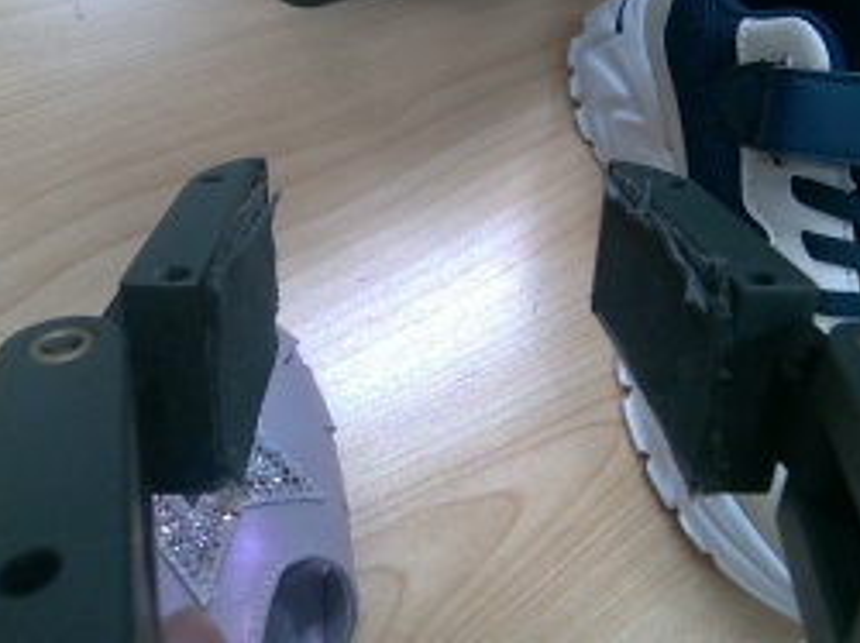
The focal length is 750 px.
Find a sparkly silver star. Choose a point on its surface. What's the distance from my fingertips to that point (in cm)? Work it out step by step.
Where the fingertips would meet: at (420, 198), depth ≈ 10.8 cm
Sparkly silver star: at (194, 524), depth ≈ 13.2 cm
Forward = object depth − fingertip depth = 13.2 − 10.8 = 2.4 cm
Right of the fingertips ≈ -3.9 cm
Down from the fingertips ≈ 5.7 cm
Total distance = √(forward² + right² + down²) = √(2.4² + (-3.9)² + 5.7²) = 7.3 cm
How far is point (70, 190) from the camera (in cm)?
22.2
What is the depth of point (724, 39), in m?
0.200
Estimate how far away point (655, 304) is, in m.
0.092
